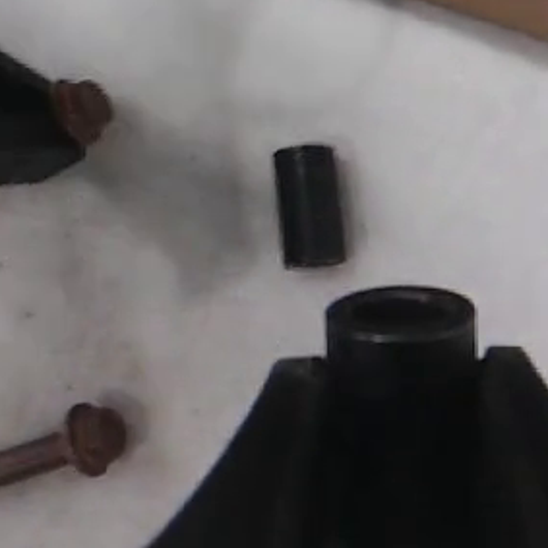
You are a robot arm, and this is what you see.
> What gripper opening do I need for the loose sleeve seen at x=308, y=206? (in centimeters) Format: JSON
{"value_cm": 1.8}
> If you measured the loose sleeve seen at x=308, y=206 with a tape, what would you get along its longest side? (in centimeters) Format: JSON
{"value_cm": 3.3}
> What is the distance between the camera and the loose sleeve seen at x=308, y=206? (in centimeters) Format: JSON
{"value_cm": 25.8}
